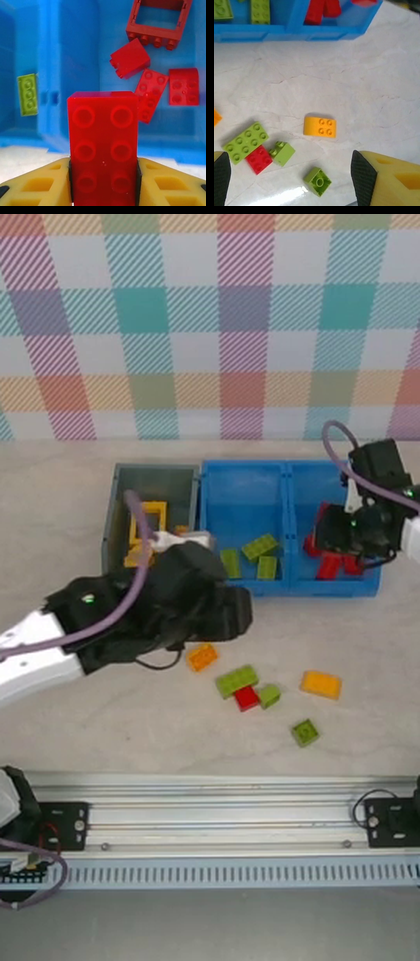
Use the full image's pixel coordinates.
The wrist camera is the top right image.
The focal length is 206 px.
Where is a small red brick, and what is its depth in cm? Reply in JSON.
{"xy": [258, 159], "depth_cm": 30.3}
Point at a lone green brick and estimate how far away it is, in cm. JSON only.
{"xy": [317, 181], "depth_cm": 33.9}
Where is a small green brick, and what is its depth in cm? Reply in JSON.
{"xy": [282, 152], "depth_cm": 30.6}
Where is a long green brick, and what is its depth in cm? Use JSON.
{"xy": [246, 142], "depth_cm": 30.0}
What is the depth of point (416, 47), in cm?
53.4
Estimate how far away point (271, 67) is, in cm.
36.0
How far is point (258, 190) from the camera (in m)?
0.311
